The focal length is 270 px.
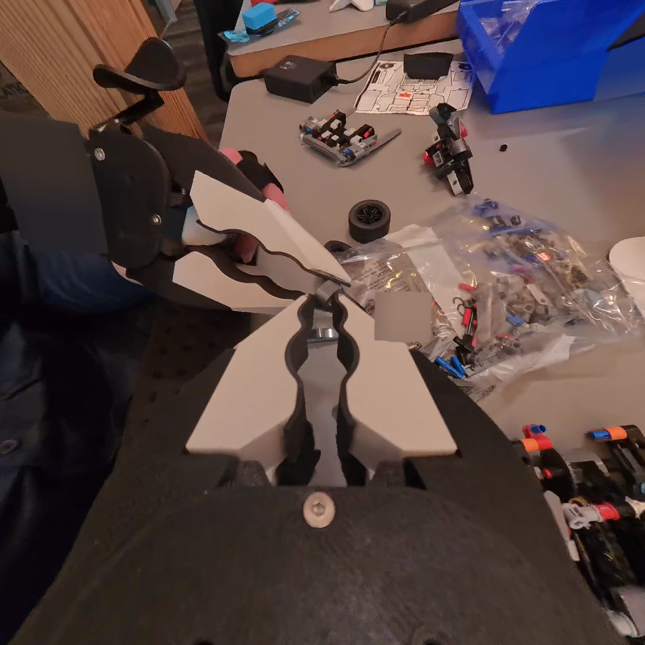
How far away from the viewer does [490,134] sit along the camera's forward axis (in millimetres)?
340

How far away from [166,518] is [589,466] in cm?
22.9

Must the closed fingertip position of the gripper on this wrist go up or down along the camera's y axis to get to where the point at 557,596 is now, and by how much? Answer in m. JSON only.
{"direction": "down", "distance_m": 0.058}

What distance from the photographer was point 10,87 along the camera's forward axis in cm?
179.0

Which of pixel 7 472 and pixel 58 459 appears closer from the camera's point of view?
pixel 7 472

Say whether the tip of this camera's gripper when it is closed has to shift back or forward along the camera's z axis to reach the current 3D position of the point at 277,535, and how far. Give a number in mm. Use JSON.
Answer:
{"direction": "back", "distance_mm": 107}

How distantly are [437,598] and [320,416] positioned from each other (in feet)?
0.604

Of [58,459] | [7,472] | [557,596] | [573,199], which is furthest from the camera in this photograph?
[573,199]

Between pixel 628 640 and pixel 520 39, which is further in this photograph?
pixel 520 39

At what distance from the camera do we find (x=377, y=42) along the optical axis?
460mm

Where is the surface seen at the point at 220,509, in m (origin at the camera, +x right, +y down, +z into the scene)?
(-0.019, 0.034, 0.049)

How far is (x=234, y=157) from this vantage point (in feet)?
0.623

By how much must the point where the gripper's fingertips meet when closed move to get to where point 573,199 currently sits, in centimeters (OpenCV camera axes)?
(25.8, -11.2, 12.6)

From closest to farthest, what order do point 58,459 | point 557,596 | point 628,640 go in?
1. point 557,596
2. point 628,640
3. point 58,459

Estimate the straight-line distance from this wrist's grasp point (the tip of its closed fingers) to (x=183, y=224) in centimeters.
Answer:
10.1

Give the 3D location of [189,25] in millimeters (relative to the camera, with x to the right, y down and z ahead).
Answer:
(-1364, -3061, 2785)

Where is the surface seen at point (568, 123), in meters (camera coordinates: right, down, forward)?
(0.300, -0.243, 0.330)

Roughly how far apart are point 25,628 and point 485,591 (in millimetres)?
69

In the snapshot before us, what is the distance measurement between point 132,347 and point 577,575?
16.94 inches

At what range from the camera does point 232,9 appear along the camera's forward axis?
0.868 meters

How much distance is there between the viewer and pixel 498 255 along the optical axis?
0.843 feet

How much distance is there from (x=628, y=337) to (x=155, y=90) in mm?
578

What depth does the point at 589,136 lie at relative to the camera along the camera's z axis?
0.315 m

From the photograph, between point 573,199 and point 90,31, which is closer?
point 573,199

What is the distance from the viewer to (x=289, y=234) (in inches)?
5.83

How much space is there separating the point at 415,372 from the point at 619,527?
159 millimetres

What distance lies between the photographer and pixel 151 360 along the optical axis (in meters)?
0.241
